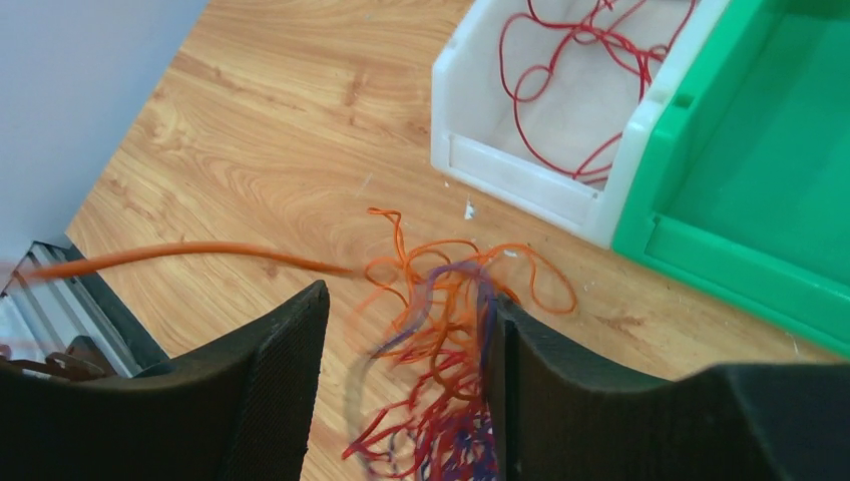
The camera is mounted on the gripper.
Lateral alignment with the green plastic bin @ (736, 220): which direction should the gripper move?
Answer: Right
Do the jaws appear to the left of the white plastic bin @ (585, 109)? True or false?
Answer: True
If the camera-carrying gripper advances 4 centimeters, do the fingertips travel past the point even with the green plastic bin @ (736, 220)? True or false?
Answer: False
